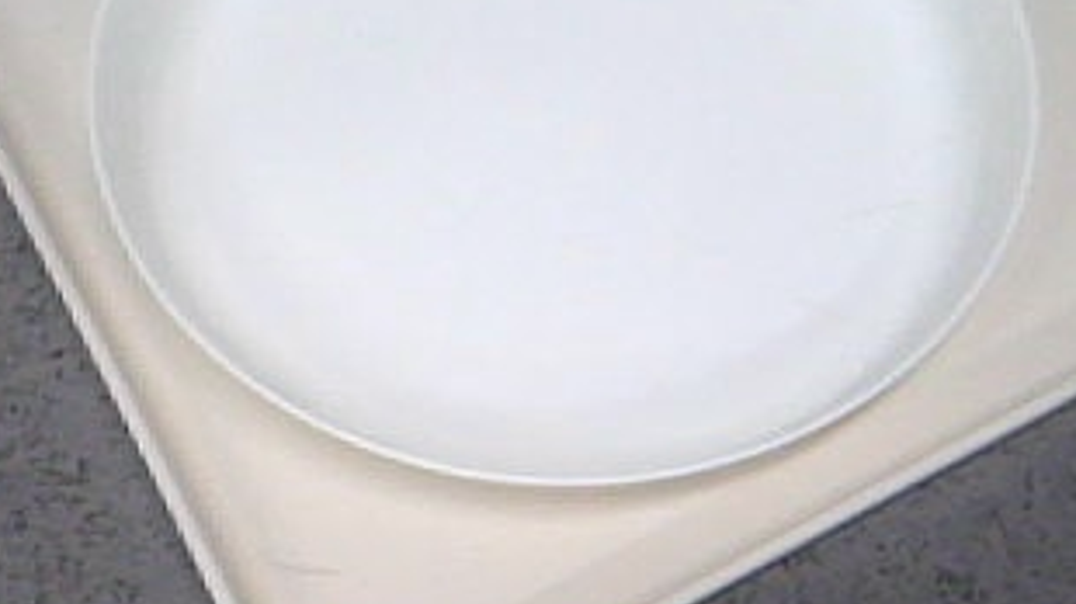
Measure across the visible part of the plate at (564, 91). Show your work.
True size ≈ 18.5 cm
Opposite edges: (91, 102), (1036, 102)
Size in pixels = 1036 − 91 = 945 px
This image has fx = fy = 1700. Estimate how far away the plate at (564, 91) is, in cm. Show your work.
Depth = focal length × true size / size in pixels = 1700 × 18.5 / 945 = 33.3 cm
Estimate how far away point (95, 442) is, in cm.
31.9
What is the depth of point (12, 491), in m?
0.315
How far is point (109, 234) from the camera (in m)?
0.337
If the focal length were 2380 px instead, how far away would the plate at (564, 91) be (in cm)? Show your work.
Depth = focal length × true size / size in pixels = 2380 × 18.5 / 945 = 46.6 cm
